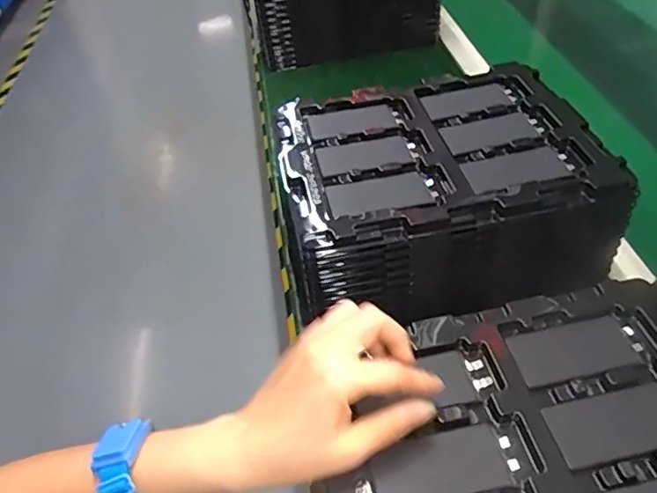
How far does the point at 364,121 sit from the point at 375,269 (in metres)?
0.177

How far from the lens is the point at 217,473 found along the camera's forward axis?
0.335 meters

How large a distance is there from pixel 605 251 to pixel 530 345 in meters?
0.132

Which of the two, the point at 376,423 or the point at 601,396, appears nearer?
the point at 376,423

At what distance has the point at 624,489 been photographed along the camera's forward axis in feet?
1.093

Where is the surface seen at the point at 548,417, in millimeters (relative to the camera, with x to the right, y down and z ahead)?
(145, 113, 369)

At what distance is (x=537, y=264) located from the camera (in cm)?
47.8

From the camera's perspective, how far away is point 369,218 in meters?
0.438

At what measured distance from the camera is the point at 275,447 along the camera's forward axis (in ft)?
1.067

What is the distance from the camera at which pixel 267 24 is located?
0.842 m

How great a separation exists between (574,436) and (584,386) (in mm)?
38

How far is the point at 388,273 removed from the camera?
457 millimetres

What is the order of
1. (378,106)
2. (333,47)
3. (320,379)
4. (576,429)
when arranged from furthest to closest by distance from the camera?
(333,47) > (378,106) > (576,429) > (320,379)

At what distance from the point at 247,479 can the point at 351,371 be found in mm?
89

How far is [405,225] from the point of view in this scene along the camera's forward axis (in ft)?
1.427

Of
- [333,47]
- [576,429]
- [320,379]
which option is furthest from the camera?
[333,47]

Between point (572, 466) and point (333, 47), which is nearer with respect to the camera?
point (572, 466)

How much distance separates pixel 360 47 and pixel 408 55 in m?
0.078

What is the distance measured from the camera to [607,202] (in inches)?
17.53

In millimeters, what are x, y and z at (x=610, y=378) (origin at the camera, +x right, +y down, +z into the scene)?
(193, 90, 383)

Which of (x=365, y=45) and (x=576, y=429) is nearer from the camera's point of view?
(x=576, y=429)

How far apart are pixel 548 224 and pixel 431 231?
98mm

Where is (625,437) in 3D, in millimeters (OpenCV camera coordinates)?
(188, 121, 354)
